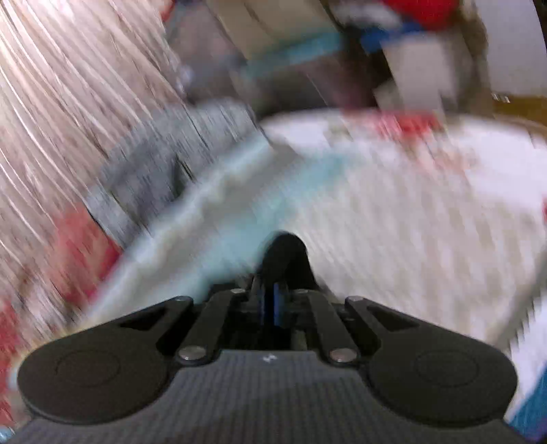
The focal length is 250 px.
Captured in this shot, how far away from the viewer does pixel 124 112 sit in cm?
96.8

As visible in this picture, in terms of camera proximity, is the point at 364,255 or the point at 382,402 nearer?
the point at 382,402

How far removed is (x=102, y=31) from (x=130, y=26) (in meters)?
0.140

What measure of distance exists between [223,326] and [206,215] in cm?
39.6

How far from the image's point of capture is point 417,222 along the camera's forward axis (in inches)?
7.80

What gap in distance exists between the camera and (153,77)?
96.8 cm

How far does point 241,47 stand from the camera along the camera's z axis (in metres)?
0.541

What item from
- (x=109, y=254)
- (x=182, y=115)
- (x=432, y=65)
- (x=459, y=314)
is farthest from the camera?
(x=182, y=115)

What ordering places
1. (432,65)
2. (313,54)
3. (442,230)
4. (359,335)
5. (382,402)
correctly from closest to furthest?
(382,402) → (359,335) → (442,230) → (432,65) → (313,54)

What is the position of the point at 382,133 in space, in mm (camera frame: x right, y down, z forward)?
(156, -122, 321)

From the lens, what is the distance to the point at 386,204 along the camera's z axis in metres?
0.231

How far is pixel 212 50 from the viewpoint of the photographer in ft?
2.439

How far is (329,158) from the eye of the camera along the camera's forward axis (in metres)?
0.345

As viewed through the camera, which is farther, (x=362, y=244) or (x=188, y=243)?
(x=188, y=243)

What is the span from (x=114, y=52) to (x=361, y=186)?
1232mm

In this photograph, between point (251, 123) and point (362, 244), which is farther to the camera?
point (251, 123)

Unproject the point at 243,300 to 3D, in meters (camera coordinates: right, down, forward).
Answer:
(-0.011, 0.031, 0.097)

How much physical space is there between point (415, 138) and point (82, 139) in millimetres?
1243

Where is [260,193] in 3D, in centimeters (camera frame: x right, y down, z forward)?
(-1.6, -4.1, 38.8)

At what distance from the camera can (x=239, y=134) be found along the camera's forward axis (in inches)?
22.65

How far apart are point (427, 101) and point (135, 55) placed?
117.7 cm

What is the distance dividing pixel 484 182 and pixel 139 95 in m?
1.257

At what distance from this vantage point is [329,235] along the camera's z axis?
0.249 meters
